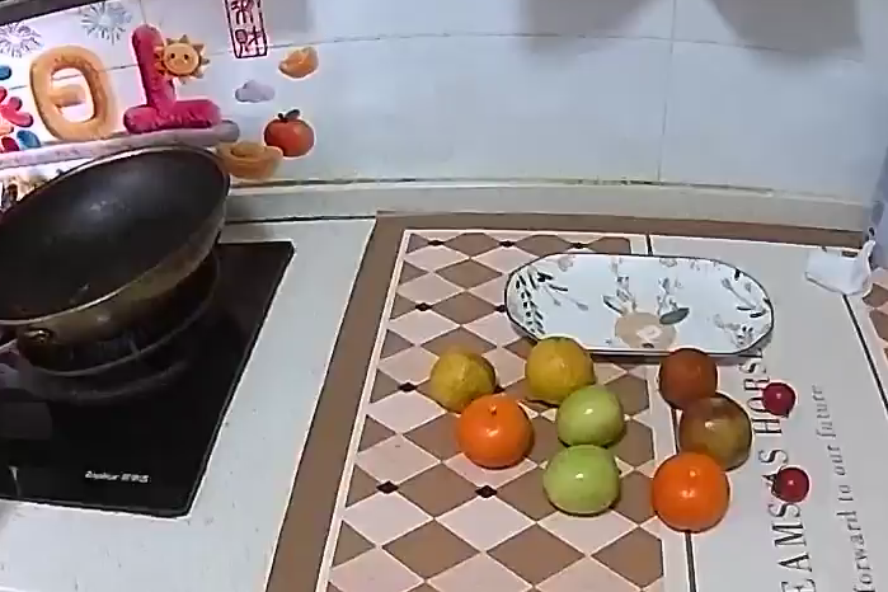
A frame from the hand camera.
Which way the gas hob located at (38, 423) moves to reach the empty oval patterned plate located at (642, 305), left or right in the image: right.
the location of the wok located at (95, 245) relative to the empty oval patterned plate located at (642, 305), in camera left/right, up/down, forward/back: 61.4 cm to the left, 8.0 cm up and 1.3 cm forward
The way the wok located at (95, 245) must go, vertically in the frame, to land at the gas hob located at (38, 423) is down.
